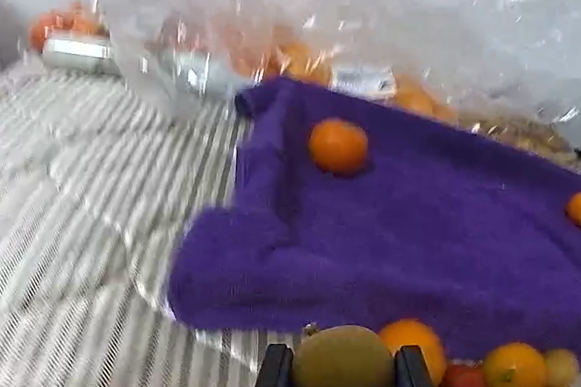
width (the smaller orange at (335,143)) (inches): 1.6
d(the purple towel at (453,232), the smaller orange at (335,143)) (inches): 3.9
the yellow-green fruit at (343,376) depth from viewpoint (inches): 4.3
